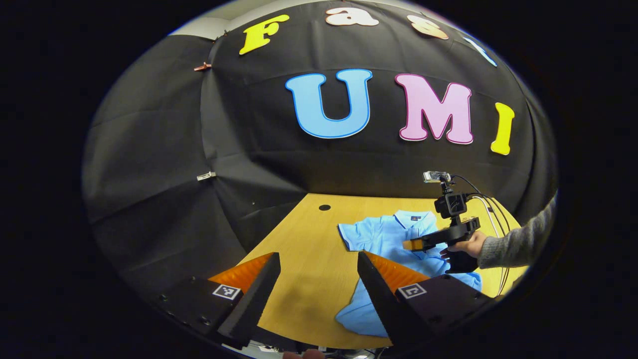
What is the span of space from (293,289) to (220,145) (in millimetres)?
703

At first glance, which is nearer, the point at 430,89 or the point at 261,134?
the point at 430,89

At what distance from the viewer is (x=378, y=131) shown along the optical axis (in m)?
0.564

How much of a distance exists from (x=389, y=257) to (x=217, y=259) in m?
0.754

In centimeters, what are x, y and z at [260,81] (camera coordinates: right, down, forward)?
(-25.8, -51.5, 55.1)

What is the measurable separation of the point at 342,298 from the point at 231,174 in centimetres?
69.8

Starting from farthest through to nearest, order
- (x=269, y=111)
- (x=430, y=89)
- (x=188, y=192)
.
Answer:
(x=269, y=111) → (x=188, y=192) → (x=430, y=89)

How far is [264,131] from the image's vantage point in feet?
2.193

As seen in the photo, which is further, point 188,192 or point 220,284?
point 188,192

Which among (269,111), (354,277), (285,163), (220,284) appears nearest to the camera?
(220,284)

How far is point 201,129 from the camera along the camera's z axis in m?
0.527

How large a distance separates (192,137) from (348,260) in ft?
2.547

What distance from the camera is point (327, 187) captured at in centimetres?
79.1

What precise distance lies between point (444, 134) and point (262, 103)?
79.1cm

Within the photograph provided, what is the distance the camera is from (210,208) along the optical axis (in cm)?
59.2

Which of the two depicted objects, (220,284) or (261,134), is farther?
(261,134)

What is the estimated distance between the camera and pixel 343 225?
571 millimetres

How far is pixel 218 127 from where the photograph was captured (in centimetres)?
59.4

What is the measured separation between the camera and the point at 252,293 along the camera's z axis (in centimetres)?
7.1

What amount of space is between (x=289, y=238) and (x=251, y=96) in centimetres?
70.9

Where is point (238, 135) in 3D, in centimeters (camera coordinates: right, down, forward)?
(-38.1, -25.6, 67.1)

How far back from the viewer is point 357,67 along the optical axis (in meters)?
0.451

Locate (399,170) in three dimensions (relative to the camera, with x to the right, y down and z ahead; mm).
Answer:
(356, -59, 625)
